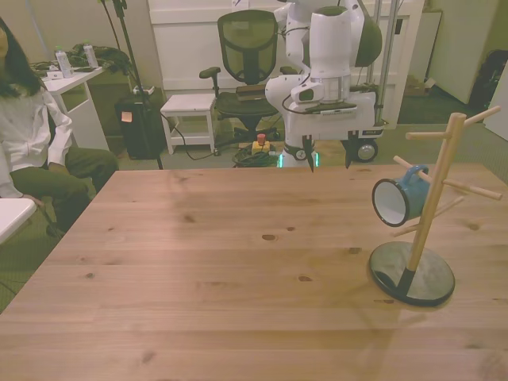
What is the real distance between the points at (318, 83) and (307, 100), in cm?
4.0
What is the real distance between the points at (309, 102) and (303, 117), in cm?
3.7
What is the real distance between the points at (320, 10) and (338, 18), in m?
0.044
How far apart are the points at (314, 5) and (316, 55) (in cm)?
27.7
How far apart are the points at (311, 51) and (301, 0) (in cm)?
27.4
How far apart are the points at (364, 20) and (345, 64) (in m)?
0.156
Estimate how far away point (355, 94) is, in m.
0.697
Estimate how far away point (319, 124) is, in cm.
71.4
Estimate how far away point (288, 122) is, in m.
0.712
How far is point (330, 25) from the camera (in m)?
0.603
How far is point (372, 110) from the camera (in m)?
0.699
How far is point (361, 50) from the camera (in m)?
0.693
